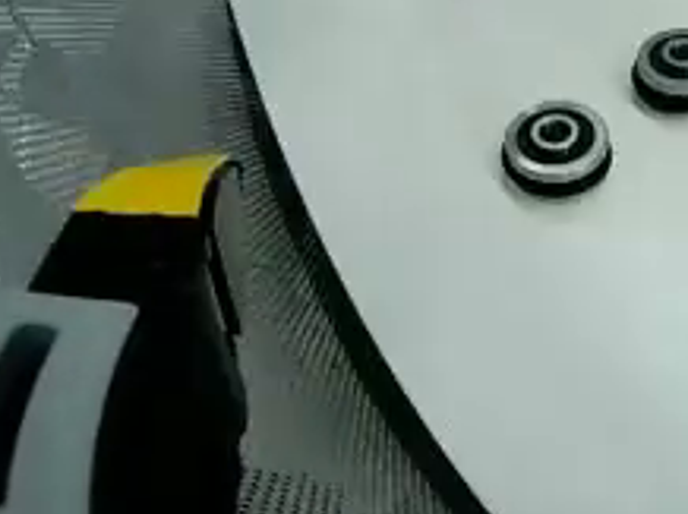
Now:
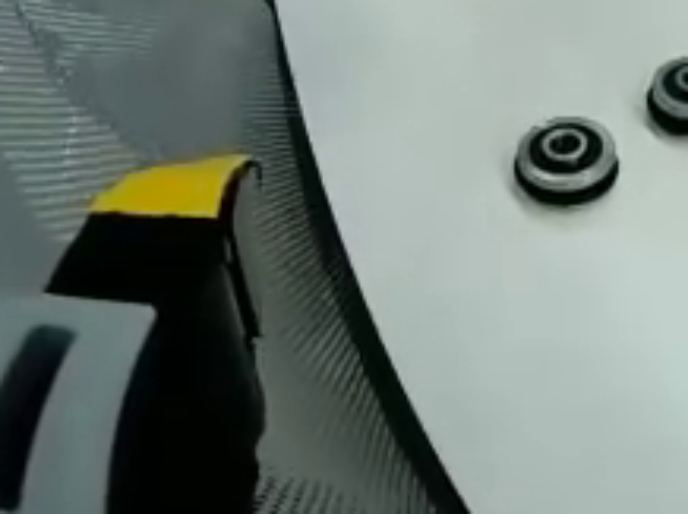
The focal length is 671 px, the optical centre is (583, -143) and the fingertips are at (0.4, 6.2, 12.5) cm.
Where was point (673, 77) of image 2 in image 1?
[660, 51]
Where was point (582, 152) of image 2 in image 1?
[573, 140]
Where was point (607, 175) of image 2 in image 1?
[601, 162]
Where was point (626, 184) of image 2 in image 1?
[620, 170]
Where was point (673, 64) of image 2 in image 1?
[659, 38]
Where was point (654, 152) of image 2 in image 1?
[645, 132]
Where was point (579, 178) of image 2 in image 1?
[572, 167]
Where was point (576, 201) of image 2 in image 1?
[569, 192]
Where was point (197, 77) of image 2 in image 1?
[155, 70]
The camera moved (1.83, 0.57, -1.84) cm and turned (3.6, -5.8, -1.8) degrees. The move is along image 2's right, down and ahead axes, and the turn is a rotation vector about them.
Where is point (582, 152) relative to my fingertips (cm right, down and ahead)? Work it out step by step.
In image 1: (573, 140)
Lens distortion: large, but it has little effect on this depth
Corrected for the turn = (573, 140) rotated by (-3.6, 5.8, 1.8) degrees = (632, 193)
Parallax in x = 632 - 582 = 50 px
Pixels from centre = 632 - 583 = 49 px
Depth = (focal length * move right - pixels from centre * move ahead) / parallax = (671 * 1.83 - 49 * (-1.84)) / 50 = (1227.93 - (-90.16)) / 50 = 1318.09 / 50 = 26.4 cm
Right of the camera ~ -0.1 cm
Down from the camera ~ 12.5 cm
From the fingertips = (right, down, depth) - fingertips = (-0.1, 12.5, 26.4) - (0.4, 6.2, 12.5) = (-0.5, 6.3, 13.9) cm
Is that point where the fingertips would close? no
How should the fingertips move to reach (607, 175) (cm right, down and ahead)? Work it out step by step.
In image 1: (601, 162)
Lens distortion: large, but it has little effect on this depth
Corrected for the turn = (601, 162) rotated by (-3.6, 5.8, 1.8) degrees = (660, 218)
Parallax in x = 660 - 607 = 53 px
Pixels from centre = 660 - 583 = 77 px
Depth = (focal length * move right - pixels from centre * move ahead) / parallax = (671 * 1.83 - 77 * (-1.84)) / 53 = (1227.93 - (-141.68)) / 53 = 1369.61 / 53 = 25.8 cm
Right of the camera ~ 1.0 cm
Down from the camera ~ 13.3 cm
From the fingertips = (right, down, depth) - fingertips = (1.0, 13.3, 25.8) - (0.4, 6.2, 12.5) = (0.6, 7.1, 13.3) cm
Is that point where the fingertips would close? no
